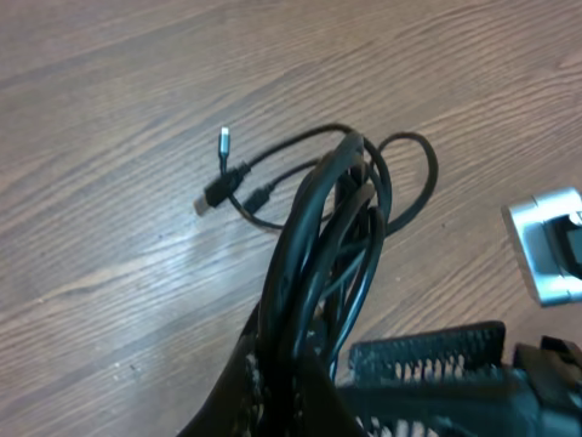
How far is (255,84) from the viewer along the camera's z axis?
433 millimetres

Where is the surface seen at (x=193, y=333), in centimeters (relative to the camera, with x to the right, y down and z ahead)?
(-9.1, 10.7, 36.5)

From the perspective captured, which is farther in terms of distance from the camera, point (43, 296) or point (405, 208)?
point (405, 208)

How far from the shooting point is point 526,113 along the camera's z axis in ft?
1.671

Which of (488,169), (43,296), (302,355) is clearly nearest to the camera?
(302,355)

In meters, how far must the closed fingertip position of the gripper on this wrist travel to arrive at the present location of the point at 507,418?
0.067

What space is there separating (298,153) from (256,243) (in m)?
0.109

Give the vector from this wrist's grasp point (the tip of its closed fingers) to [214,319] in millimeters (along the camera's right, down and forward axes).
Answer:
(-71, 62, 277)

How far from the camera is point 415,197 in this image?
1.467 ft

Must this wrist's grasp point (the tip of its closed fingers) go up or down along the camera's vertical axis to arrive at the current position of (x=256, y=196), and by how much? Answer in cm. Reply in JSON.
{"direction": "up", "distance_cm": 5.7}

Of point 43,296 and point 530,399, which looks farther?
point 43,296

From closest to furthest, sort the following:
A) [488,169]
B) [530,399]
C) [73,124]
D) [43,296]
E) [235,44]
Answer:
1. [530,399]
2. [43,296]
3. [73,124]
4. [235,44]
5. [488,169]

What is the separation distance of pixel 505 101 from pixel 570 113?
101 mm

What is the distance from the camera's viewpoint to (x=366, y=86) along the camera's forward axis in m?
0.464

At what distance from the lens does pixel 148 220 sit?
37.8cm

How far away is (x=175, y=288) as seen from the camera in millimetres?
370

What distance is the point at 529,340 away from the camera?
441mm

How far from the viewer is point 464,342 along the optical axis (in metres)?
0.194

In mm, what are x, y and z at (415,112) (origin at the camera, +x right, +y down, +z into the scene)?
(148, -127, 471)

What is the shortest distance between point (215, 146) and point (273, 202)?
84 millimetres

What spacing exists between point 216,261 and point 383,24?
0.355 m

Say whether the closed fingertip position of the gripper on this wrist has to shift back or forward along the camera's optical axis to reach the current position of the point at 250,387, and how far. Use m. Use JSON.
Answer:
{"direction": "back", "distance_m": 0.028}

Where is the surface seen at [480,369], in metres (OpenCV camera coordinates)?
(0.092, 0.073, 0.190)

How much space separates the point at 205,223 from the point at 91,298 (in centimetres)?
12.2

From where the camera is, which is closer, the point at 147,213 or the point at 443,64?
the point at 147,213

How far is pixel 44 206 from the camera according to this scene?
14.16 inches

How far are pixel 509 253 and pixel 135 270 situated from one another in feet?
1.348
